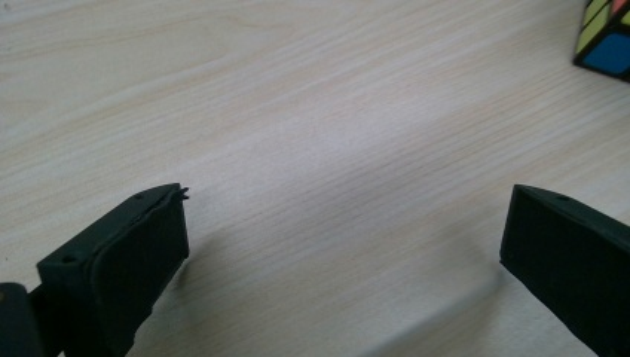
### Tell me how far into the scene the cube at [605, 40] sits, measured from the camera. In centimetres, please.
approximately 12.1 cm

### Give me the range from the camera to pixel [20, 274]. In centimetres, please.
approximately 9.9 cm

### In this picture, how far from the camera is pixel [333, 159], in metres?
approximately 0.117 m

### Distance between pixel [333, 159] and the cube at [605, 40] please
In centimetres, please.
approximately 11.3 cm

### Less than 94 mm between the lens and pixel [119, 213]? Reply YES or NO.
YES

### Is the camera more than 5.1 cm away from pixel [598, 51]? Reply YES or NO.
YES

